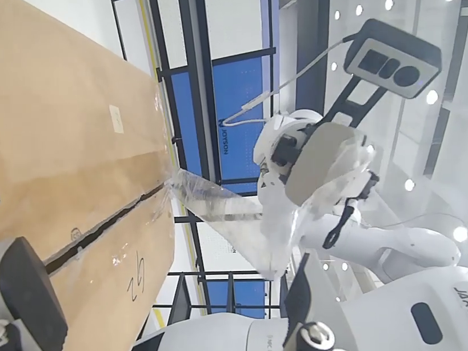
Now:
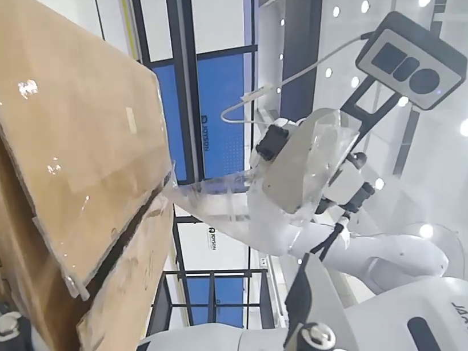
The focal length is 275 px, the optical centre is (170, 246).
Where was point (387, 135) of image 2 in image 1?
[416, 134]
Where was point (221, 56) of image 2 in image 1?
[238, 61]
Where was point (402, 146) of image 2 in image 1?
[431, 144]
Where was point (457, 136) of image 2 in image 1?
out of view
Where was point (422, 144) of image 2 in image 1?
[453, 143]
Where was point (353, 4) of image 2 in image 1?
[376, 2]
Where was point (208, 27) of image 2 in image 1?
[225, 32]
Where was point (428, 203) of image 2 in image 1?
[461, 203]
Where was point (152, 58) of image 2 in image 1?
[171, 67]
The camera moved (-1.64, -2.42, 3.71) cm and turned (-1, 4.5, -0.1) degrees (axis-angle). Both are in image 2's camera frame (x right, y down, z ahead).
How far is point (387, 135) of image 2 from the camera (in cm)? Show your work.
Same point in image 1: (416, 134)
Lens distortion: too large to triangulate
Estimated depth ≈ 465.9 cm
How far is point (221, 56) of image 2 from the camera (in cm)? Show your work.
Same point in image 1: (238, 61)
Lens distortion: too large to triangulate
Estimated depth ≈ 240.0 cm
